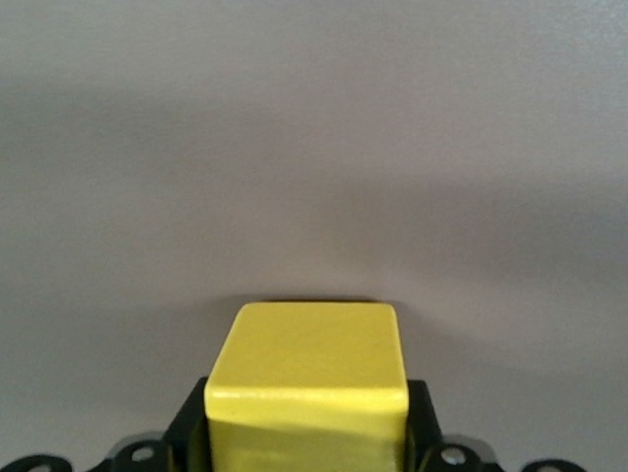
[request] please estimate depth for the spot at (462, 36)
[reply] 158mm.
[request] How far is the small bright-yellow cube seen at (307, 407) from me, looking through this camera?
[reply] 133mm.
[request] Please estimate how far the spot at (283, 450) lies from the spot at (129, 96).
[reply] 115mm.
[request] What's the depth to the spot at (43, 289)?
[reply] 196mm.
